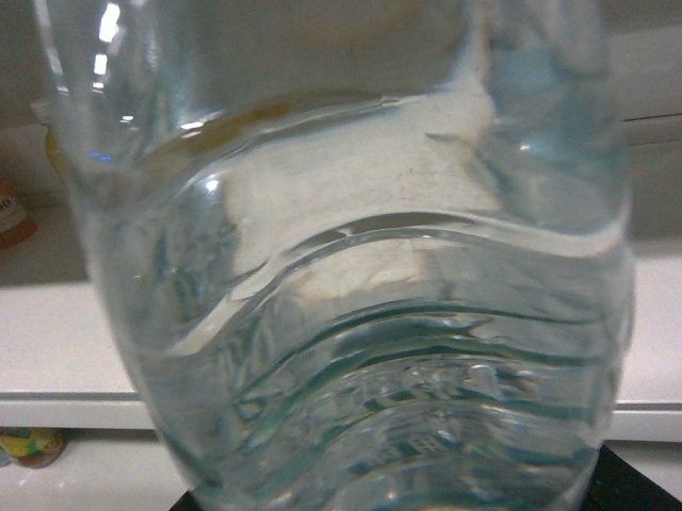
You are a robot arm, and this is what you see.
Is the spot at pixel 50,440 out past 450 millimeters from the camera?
yes
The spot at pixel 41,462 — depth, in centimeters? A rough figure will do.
62 centimeters
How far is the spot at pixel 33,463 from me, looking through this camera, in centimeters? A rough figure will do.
62 centimeters
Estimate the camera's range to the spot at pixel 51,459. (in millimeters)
628 millimeters
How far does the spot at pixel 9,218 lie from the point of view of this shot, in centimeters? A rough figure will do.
58 centimeters
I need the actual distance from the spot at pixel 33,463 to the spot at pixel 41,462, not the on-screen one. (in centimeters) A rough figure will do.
1 centimeter
